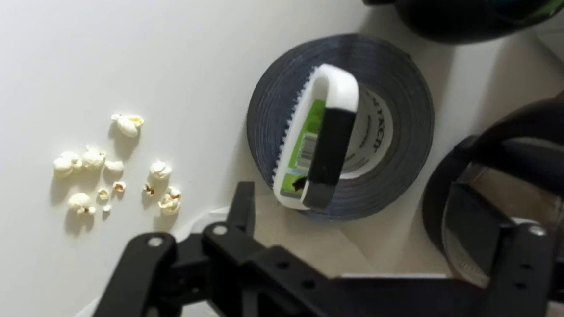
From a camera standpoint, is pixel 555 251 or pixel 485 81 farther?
pixel 485 81

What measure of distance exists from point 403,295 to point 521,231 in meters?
0.054

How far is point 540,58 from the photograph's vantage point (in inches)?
14.23

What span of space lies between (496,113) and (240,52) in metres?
0.266

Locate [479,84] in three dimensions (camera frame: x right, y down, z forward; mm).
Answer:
(195, -73, 355)

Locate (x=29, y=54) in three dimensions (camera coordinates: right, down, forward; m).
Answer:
(-0.186, -0.077, 0.266)

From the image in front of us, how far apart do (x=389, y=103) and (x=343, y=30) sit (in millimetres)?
78

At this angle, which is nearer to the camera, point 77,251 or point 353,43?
point 353,43

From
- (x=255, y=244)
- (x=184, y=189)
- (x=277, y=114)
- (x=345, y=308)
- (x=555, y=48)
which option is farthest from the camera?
(x=555, y=48)

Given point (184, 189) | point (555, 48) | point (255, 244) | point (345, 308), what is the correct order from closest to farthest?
point (345, 308) < point (255, 244) < point (184, 189) < point (555, 48)

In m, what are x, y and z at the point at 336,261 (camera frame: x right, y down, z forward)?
(0.055, 0.103, 0.361)

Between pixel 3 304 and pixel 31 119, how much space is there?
163 mm

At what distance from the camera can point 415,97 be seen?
0.965ft

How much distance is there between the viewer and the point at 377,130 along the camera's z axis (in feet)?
1.056

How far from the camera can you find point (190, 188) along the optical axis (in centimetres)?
31.7

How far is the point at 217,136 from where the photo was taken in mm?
311

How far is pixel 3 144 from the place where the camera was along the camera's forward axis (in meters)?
0.277

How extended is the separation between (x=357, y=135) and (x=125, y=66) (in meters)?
0.209

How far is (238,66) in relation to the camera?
0.300 metres

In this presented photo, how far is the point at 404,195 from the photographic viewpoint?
36.8 centimetres

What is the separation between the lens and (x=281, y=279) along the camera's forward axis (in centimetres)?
8.6

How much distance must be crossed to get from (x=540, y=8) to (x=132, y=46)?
289 millimetres

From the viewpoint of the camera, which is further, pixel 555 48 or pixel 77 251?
pixel 555 48
